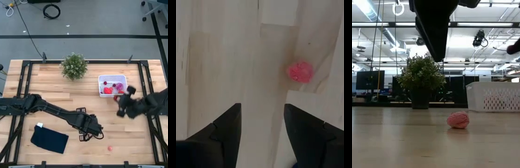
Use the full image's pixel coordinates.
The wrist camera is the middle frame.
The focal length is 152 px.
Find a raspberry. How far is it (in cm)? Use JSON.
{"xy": [300, 72], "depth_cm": 17.8}
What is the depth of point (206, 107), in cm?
22.1
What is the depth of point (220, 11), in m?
0.192
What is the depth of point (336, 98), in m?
0.193
